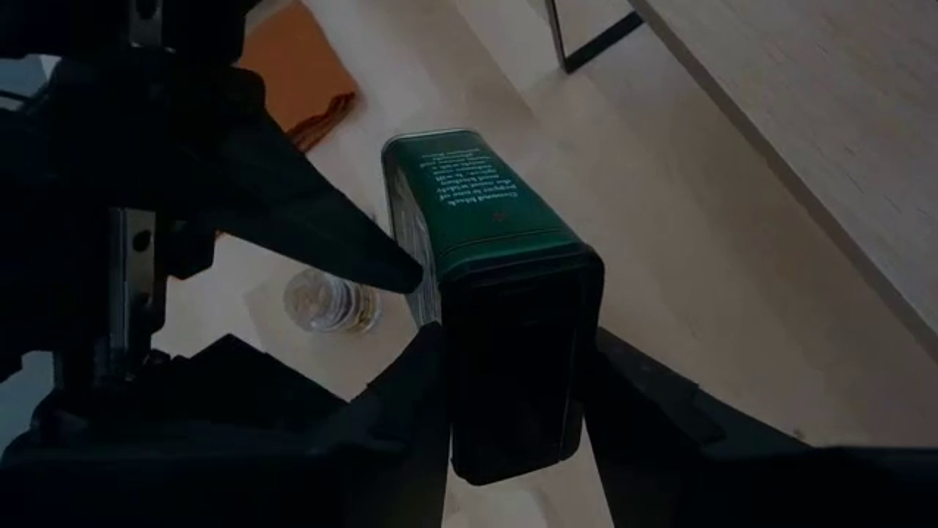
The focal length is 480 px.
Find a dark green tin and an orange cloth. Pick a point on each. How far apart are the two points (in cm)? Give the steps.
Dark green tin: pixel (509, 291), depth ≈ 8.3 cm
Orange cloth: pixel (287, 50), depth ≈ 38.2 cm
Difference in the image plane ≈ 23.8 cm
Depth difference = 38.2 - 8.3 = 29.9 cm
Distance = √(difference in the image plane² + depth difference²) = √(23.8² + 29.9²) = 38.2 cm
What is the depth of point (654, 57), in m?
0.30
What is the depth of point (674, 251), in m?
0.28
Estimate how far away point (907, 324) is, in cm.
12.7
